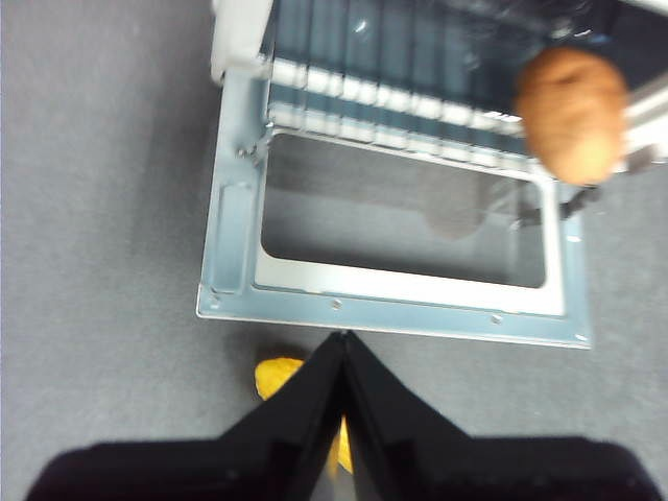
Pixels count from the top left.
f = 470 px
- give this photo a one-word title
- oven
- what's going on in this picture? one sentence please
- a black gripper hovers over a grey surface with a yellow bumpy object under it, near what looks like a small toaster oven with its glass door open and a brown potato-like object above it.
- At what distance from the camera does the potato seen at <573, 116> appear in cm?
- 28.2 centimetres
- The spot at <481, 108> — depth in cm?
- 37.5 centimetres
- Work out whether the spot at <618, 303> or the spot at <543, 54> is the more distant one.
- the spot at <618, 303>
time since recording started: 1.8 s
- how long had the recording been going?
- it had been going for 1.8 s.
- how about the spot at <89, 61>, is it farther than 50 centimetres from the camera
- no
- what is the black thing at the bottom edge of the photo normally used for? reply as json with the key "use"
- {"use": "gripping and picking up objects"}
